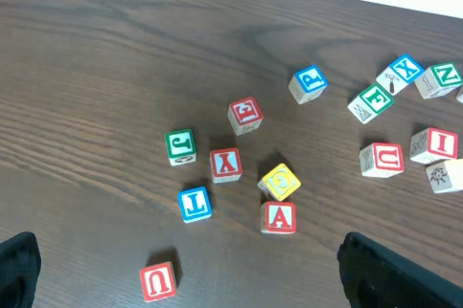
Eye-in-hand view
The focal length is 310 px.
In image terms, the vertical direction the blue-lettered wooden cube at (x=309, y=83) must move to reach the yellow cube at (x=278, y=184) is down.
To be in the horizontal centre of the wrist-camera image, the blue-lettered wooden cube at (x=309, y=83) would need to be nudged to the left.
